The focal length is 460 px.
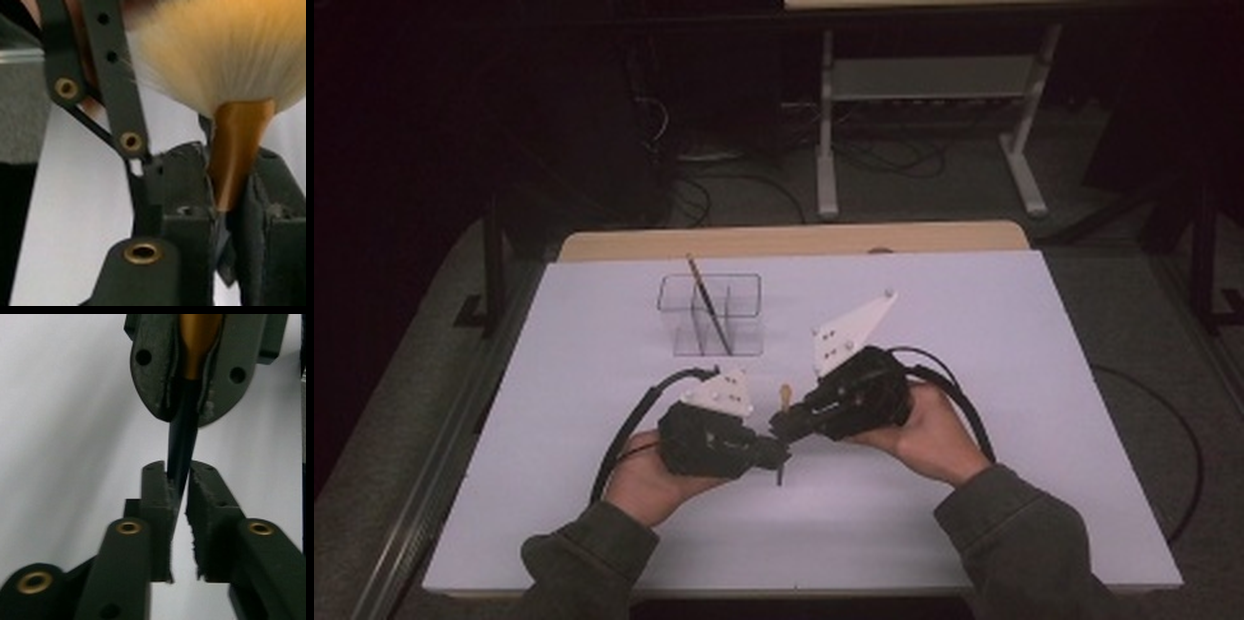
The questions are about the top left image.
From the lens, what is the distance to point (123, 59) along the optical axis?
146 millimetres

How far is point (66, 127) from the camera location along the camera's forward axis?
1.010 feet

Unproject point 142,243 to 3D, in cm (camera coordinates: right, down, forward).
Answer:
(-0.2, 1.4, 7.3)

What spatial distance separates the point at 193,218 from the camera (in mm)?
76

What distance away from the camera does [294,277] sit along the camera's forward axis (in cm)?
7.5

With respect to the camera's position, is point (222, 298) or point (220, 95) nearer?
point (220, 95)

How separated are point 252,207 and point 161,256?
0.022 meters

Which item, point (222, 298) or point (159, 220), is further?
point (222, 298)

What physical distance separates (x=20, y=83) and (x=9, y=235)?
34.29 inches

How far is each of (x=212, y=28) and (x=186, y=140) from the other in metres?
0.210

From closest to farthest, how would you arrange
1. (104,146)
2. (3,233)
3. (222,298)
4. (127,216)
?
(222,298)
(127,216)
(104,146)
(3,233)

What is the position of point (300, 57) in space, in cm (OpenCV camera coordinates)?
(2.5, -1.6, 7.7)

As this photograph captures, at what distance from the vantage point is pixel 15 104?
1.143m

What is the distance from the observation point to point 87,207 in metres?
0.272

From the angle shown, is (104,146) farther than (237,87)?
Yes

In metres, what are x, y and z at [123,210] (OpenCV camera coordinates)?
(-0.017, 0.033, 0.267)

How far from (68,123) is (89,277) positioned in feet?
0.356

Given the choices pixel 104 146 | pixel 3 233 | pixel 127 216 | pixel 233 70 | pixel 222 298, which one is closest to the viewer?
pixel 233 70

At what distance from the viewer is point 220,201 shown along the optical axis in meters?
0.094

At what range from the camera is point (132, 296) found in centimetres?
6.2

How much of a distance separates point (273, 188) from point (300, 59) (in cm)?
2.4

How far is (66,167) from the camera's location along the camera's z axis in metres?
0.290
